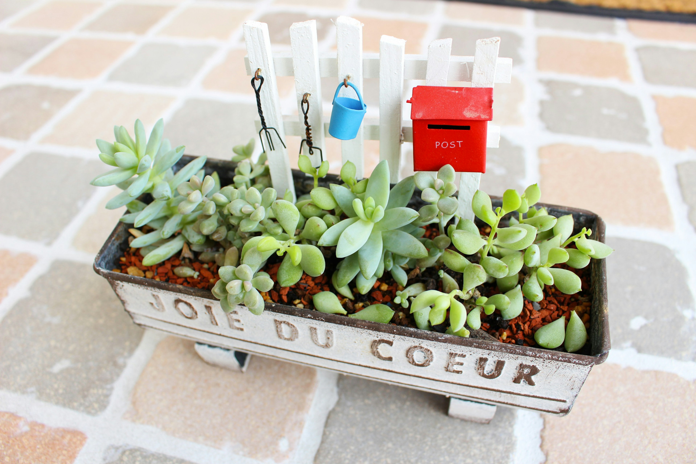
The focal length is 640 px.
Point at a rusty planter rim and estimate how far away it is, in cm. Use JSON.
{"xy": [413, 333], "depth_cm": 33.8}
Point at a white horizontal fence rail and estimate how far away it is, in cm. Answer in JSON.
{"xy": [409, 66], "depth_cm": 36.2}
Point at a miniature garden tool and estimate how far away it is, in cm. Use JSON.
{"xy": [261, 114], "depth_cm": 37.9}
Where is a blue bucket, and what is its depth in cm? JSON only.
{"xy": [347, 115], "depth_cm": 35.6}
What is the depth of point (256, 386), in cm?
44.4
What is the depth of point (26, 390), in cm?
44.2
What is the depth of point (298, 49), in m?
0.355
